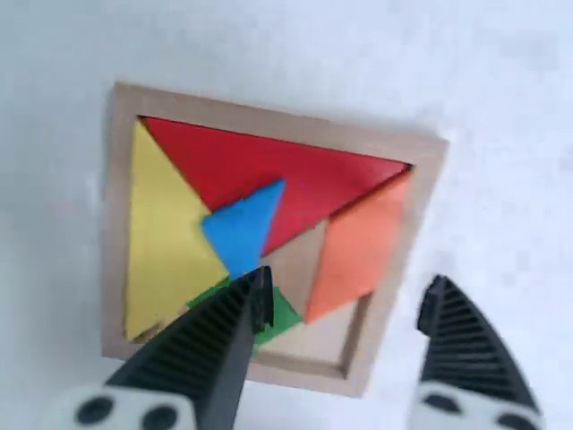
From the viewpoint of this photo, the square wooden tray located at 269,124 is 15.7 cm away.
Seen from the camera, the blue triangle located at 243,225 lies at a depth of 16.4 cm.
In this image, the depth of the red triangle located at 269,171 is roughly 15.9 cm.
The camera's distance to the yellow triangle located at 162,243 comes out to 17.0 cm.
